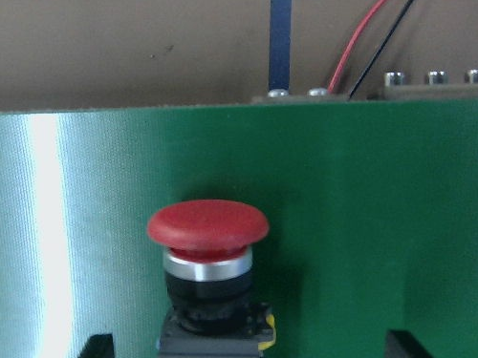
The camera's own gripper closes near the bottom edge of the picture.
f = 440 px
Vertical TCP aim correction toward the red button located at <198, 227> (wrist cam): up
